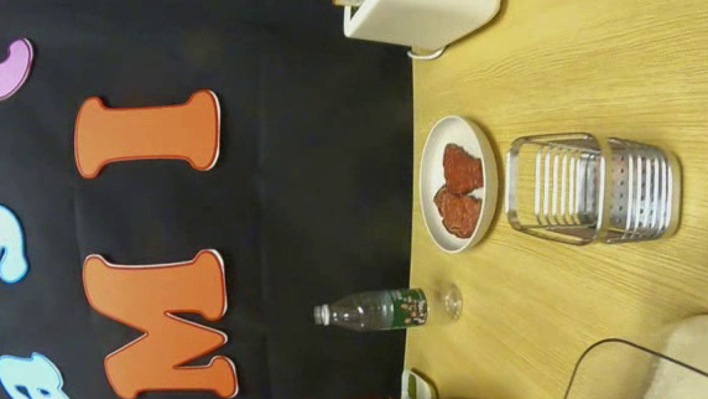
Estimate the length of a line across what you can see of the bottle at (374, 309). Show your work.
True size ≈ 21.2 cm
Opposite edges: (315, 314), (459, 304)
Size in the image = √((459 - 315)² + (314 - 304)²) = 144 px
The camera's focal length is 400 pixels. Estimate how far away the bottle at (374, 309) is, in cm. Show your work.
Depth = focal length × true size / size in the image = 400 × 21.2 / 144 = 58.9 cm
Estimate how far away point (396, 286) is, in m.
0.807
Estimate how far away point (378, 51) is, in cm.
68.0
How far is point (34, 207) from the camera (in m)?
0.614
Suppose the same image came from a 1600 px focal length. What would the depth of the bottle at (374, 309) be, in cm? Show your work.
Depth = focal length × true size / size in the image = 1600 × 21.2 / 144 = 235.6 cm
